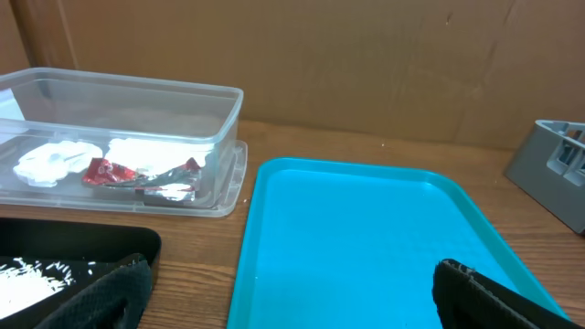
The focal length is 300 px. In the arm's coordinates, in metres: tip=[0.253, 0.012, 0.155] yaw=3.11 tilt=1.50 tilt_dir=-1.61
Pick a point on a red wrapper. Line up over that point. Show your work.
Red wrapper: at (105, 171)
Spot straight below the gripper: below the image
Offset right in the image: about -0.196 m
Offset up in the image: about 0.209 m
Image right, in the arm's axes = (cos(yaw), sin(yaw)) = (cos(3.11), sin(3.11)) = (-1.000, 0.032)
Image up, in the arm's axes = (-sin(yaw), cos(yaw)) = (-0.032, -1.000)
Move = offset right * image right + offset up * image up = -0.196 * (-1.000, 0.032) + 0.209 * (-0.032, -1.000) = (0.189, -0.215) m
Goal = tip + move = (0.253, 0.012) + (0.189, -0.215) = (0.442, -0.203) m
Distance to move = sqrt(0.189^2 + (-0.215)^2) = 0.286 m
Already lined up (within 0.02 m)? 0.286 >= 0.02, so no
